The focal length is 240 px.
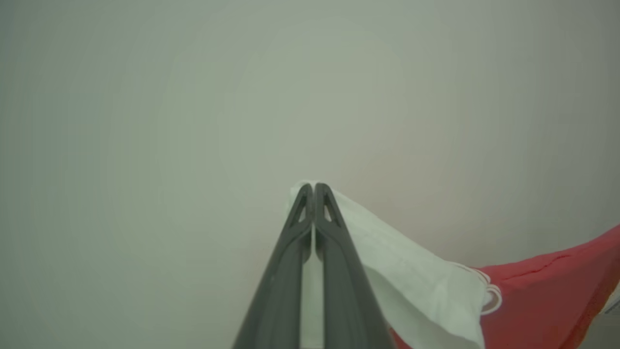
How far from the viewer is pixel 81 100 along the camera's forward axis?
27.6cm

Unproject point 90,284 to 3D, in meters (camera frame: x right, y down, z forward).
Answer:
(-0.253, 0.114, 0.259)

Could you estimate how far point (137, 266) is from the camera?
27.6 centimetres

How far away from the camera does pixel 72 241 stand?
0.813 ft

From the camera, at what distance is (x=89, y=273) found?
0.257m

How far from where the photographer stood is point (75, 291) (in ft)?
0.835

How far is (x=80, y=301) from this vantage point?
0.257 m

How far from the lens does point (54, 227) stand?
0.242 m

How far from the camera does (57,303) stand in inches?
9.82

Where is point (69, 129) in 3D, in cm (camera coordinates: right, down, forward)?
(-29.4, -6.9, 27.3)

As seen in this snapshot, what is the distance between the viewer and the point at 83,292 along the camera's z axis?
0.845 ft
